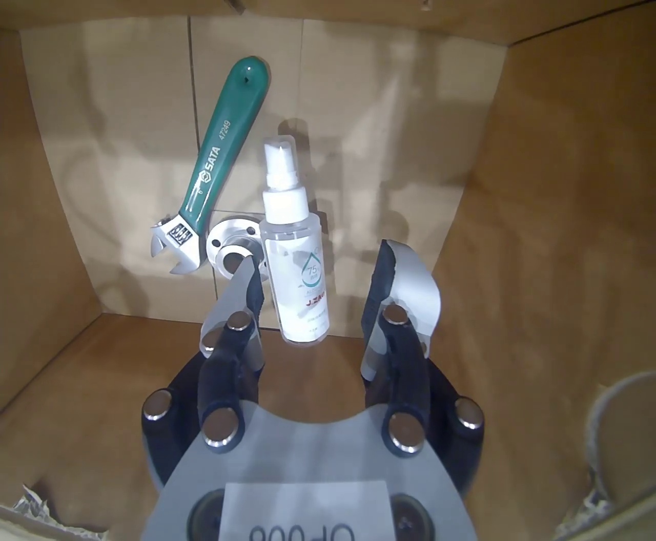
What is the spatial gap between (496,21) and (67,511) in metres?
0.309

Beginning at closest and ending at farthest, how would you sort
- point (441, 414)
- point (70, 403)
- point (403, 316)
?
point (441, 414), point (403, 316), point (70, 403)

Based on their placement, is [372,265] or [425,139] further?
[372,265]

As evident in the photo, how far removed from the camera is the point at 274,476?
5.1cm

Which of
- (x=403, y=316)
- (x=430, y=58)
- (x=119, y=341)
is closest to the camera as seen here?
(x=403, y=316)

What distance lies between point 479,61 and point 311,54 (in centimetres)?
9.6

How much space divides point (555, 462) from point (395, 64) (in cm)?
20.0

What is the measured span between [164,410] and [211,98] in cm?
16.4

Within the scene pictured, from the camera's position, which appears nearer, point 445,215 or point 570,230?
point 570,230

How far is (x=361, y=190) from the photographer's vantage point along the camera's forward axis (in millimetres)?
166

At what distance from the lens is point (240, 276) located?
0.111 meters

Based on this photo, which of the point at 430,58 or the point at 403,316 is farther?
the point at 430,58

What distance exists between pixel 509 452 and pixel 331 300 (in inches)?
5.68

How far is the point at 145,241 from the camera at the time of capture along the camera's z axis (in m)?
0.192

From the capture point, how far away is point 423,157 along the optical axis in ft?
0.505

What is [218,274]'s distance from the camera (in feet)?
0.668

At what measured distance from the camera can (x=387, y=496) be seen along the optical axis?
47 mm

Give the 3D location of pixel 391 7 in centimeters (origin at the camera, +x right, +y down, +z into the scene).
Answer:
(3.4, -11.7, 10.0)

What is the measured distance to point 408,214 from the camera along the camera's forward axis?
0.565 ft

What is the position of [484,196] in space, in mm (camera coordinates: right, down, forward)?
(101, -42, 141)

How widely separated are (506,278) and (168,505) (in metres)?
0.152

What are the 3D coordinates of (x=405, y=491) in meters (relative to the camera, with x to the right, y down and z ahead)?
(0.019, 0.047, 0.048)

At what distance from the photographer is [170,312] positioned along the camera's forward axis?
0.737ft
